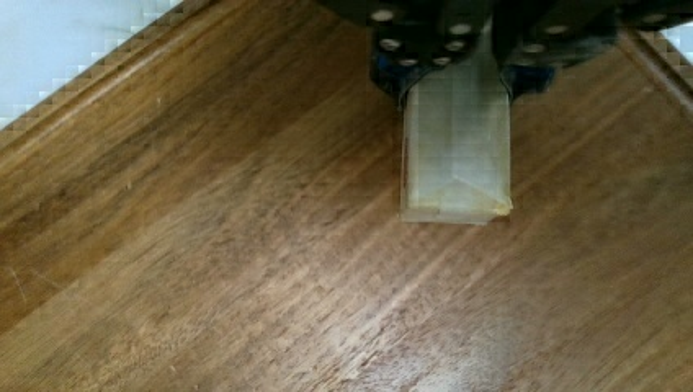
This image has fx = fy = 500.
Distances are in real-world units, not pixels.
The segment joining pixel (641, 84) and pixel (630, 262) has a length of 6.5 cm.
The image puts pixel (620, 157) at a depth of 17.9 cm.
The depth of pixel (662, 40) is 18.6 cm.
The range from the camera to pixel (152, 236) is 18.2 cm.
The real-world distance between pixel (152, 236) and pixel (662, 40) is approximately 19.9 cm.
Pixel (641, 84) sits 18.4 cm from the camera.
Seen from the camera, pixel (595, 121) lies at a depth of 18.2 cm.
